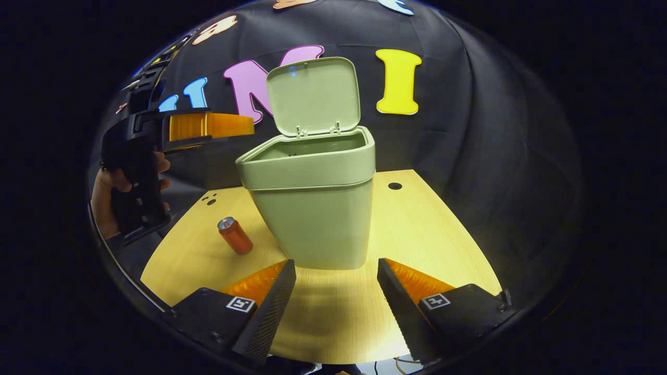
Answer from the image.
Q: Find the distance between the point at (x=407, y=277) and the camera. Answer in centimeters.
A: 10.0 cm.
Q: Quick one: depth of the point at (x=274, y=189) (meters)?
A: 0.216 m.
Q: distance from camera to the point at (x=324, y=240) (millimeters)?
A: 271 mm.
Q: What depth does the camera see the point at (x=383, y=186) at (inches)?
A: 24.2 in.
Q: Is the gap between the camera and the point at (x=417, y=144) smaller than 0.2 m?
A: No.
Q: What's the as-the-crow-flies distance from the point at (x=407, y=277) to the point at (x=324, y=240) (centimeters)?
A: 18.6 cm.
